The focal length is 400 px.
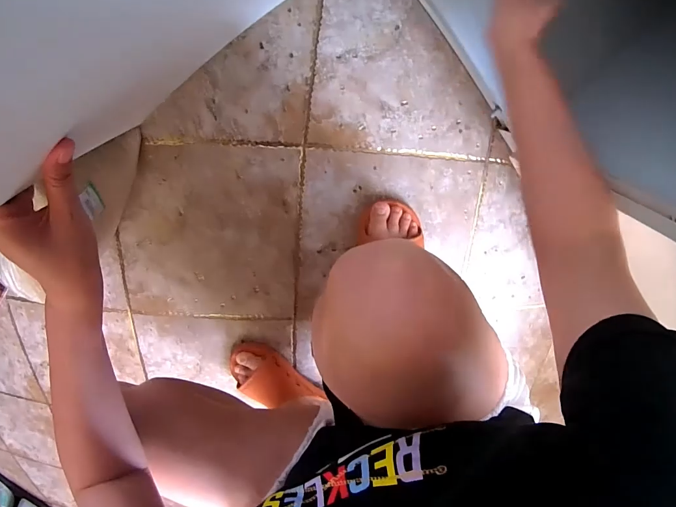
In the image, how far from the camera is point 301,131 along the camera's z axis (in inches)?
21.93

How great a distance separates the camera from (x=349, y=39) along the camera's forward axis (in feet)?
1.66

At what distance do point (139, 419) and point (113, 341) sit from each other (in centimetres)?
35.6

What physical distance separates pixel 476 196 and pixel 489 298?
8.94 inches

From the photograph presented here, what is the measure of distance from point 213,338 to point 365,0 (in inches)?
23.95

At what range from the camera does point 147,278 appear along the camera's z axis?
615 millimetres

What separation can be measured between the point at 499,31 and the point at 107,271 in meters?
0.67

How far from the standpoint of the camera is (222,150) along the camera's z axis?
549mm

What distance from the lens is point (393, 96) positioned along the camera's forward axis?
55.2 cm

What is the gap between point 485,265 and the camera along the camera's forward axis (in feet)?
2.33

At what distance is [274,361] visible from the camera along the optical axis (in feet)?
2.25

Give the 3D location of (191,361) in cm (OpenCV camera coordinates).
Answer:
(-28.0, 20.9, 71.2)

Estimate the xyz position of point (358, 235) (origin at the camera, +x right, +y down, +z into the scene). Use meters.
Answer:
(0.033, -0.028, 0.628)

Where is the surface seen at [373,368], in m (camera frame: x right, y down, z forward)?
(0.022, 0.075, 0.252)

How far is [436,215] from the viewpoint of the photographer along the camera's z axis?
2.113 ft

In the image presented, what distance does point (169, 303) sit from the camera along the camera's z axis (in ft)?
2.12

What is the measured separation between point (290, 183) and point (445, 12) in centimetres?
32.5

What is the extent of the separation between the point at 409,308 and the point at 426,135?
16.17 inches
